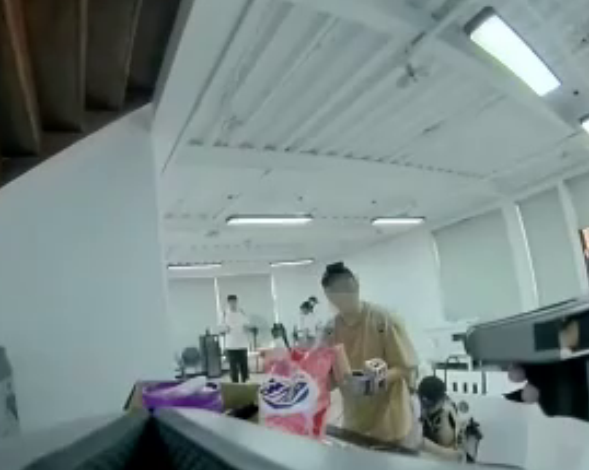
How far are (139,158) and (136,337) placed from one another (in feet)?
3.278

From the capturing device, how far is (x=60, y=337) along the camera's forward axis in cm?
119.8

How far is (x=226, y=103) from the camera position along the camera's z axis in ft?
7.078

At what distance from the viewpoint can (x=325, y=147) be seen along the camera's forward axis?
3125 millimetres

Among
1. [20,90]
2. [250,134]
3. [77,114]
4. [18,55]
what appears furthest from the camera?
[250,134]

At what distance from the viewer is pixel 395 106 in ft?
8.751

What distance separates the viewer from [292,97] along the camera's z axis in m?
2.280

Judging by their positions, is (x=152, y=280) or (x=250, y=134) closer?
(x=152, y=280)

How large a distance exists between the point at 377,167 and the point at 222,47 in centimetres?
255.7

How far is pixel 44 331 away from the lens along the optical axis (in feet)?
3.798

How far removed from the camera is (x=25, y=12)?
71.3 cm

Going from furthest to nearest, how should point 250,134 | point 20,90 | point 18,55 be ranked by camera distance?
1. point 250,134
2. point 20,90
3. point 18,55

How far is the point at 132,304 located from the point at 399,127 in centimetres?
265.9

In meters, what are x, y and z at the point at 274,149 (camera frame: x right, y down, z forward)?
(-0.149, -0.756, 2.981)

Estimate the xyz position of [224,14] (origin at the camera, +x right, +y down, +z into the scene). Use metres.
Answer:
(-0.213, -0.907, 1.215)

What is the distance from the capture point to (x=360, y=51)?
1.988 meters

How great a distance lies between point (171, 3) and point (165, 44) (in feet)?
0.847

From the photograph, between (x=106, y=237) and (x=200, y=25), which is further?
(x=106, y=237)

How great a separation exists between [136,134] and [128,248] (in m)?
0.688

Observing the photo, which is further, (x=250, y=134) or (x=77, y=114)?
(x=250, y=134)

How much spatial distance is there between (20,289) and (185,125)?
53.34 inches

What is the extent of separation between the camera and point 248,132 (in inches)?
101.45

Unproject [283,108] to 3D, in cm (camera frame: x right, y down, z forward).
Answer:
(-4.0, -90.4, 237.8)
